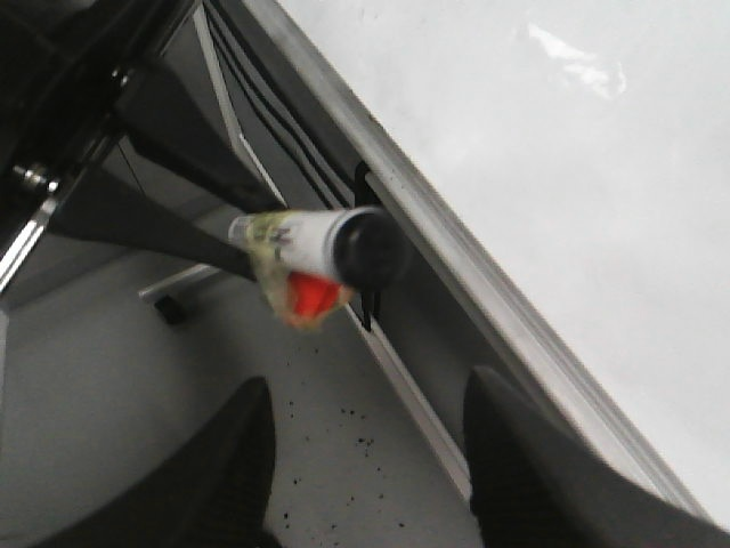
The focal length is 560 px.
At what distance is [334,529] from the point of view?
102.3cm

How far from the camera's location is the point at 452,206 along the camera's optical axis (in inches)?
10.72

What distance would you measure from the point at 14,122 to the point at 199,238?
0.056m

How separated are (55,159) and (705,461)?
23.0 centimetres

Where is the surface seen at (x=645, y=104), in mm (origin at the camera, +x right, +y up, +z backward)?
(103, 59, -210)

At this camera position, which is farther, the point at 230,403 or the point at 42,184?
the point at 42,184

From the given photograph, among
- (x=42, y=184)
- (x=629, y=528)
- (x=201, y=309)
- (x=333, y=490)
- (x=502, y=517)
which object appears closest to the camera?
(x=629, y=528)

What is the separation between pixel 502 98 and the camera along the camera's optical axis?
253 millimetres

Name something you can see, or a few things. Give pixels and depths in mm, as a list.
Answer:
- cap (371, 247): 100 mm

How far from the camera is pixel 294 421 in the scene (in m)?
1.134

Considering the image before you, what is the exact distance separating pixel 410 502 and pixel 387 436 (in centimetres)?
12.6

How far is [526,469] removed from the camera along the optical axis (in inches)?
3.12

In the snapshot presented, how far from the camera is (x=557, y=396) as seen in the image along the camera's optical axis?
226 millimetres

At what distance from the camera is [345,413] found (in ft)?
3.713

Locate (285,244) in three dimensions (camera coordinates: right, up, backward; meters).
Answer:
(-0.019, 0.004, -0.129)

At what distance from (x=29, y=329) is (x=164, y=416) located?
0.401m

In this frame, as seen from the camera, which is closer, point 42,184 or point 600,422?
point 42,184

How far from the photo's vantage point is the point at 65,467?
109.6 centimetres
